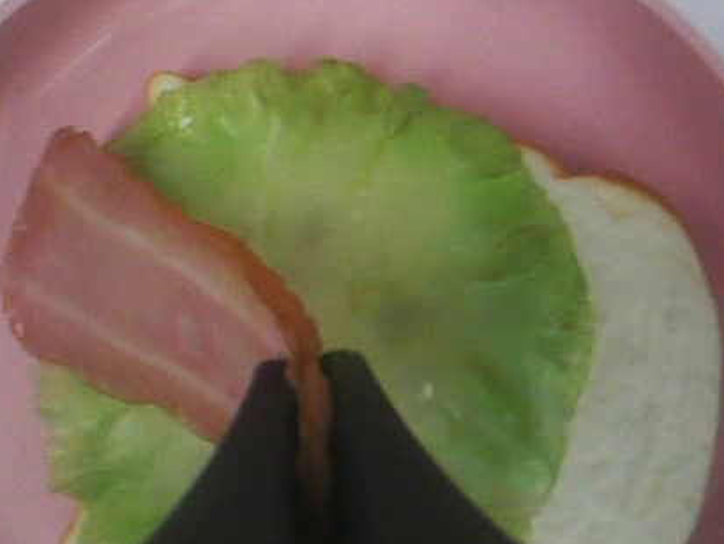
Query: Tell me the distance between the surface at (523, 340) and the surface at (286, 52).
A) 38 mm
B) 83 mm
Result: B
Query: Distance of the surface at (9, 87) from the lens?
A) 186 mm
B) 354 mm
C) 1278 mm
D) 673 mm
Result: A
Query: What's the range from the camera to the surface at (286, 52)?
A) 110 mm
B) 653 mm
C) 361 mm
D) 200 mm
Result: D
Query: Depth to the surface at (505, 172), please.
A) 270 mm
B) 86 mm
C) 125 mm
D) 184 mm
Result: D
